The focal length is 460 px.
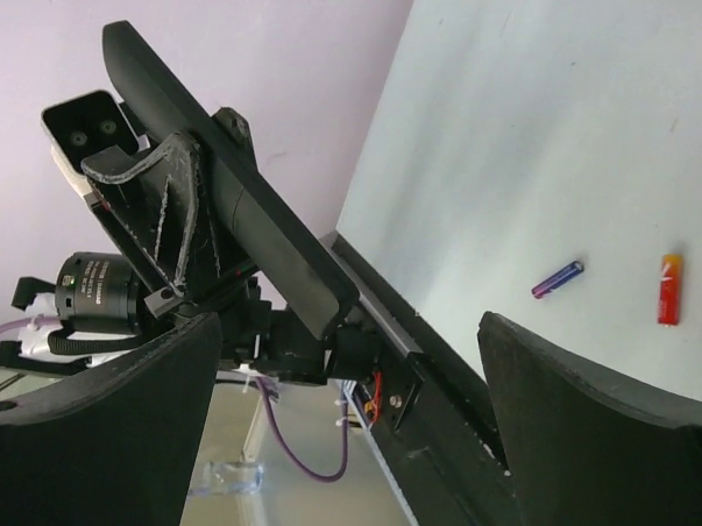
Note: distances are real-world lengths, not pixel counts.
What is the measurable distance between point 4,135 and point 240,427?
68.0 cm

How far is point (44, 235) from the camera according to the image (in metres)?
0.676

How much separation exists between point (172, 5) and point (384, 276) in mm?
467

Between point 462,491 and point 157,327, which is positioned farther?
point 462,491

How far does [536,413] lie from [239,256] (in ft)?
0.526

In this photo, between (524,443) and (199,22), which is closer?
(524,443)

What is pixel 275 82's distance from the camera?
27.52 inches

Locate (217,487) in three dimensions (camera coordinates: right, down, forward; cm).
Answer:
(-24.0, 40.2, 80.6)

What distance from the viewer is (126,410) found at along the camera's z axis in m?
0.087

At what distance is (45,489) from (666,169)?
1.150ft

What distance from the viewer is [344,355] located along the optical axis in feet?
1.692

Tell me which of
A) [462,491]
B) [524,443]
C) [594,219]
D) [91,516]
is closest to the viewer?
[91,516]

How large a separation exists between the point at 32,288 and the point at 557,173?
0.504 meters

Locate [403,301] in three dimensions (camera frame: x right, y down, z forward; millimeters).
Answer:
(63, 47, 552)

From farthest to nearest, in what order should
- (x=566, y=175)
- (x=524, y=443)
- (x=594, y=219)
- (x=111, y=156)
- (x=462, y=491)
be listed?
(x=462, y=491) > (x=566, y=175) > (x=594, y=219) > (x=111, y=156) > (x=524, y=443)

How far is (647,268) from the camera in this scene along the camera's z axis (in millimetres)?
291

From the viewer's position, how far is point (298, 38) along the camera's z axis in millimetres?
686

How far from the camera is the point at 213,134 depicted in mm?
168

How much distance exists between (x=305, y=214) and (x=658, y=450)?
2.484 ft

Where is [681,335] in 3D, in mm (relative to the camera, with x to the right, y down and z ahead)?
(196, 43, 265)

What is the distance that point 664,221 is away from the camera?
0.288 metres

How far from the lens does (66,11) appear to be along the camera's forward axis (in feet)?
1.914

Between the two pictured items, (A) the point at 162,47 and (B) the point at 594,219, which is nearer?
(B) the point at 594,219
